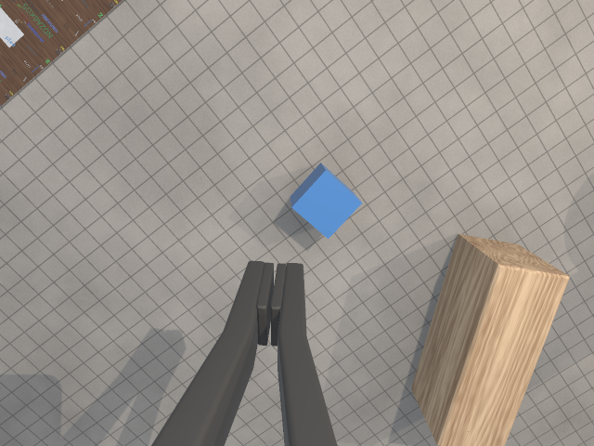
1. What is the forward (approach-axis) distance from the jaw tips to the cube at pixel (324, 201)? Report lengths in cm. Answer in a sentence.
The forward distance from the fingertips along the gripper's axis to the cube at pixel (324, 201) is 10.9 centimetres.
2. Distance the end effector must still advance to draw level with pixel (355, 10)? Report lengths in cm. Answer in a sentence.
Only counting the approach direction, pixel (355, 10) is forward of the fingertip plane by 16.4 centimetres.
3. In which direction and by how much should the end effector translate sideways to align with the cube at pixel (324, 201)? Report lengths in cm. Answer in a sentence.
The side-to-side move that centers the gripper on the cube at pixel (324, 201) is 1.5 centimetres right.
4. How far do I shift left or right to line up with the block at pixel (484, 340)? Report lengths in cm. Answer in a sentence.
To be in line with the block at pixel (484, 340), the fingertips should slide 10.2 centimetres right.
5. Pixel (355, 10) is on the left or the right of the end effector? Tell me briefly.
Measured against the claw, pixel (355, 10) lies right.
